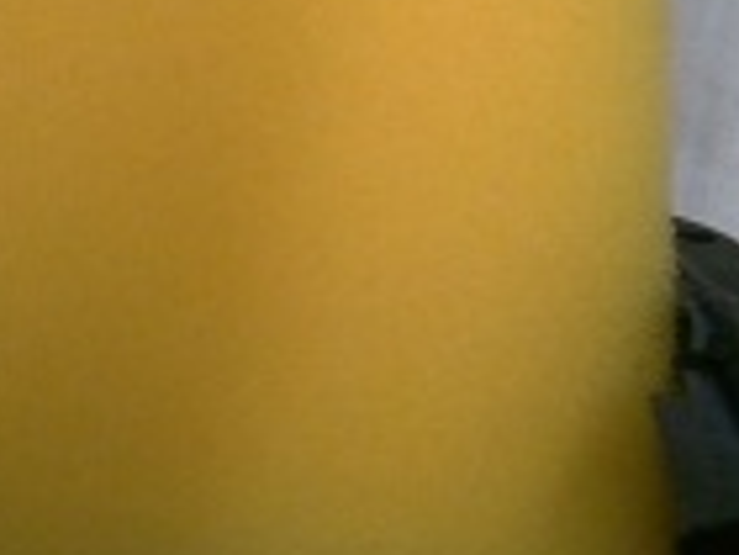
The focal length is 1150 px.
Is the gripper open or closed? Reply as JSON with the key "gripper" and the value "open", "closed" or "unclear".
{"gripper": "unclear"}
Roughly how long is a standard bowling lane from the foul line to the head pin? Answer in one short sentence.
It is 60 feet long, or about 18.3 metres.
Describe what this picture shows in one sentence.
A blurry yellow surface fills most of the view, with a dark object and a pale grey area along the right edge.
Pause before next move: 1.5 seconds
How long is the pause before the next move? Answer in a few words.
1.5 seconds
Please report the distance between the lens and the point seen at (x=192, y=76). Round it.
3 inches
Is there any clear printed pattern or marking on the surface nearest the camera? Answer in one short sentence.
No, it looks plain, with only soft changes in shading.
